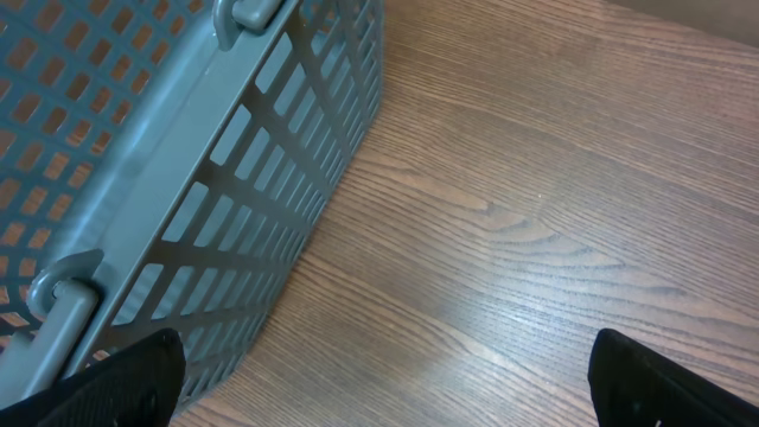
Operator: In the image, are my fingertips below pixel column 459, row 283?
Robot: yes
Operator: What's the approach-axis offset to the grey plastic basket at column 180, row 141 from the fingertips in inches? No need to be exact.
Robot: 2 in
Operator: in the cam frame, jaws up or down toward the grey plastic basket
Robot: up
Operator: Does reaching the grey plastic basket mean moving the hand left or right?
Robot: left
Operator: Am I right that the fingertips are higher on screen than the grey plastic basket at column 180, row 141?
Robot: no
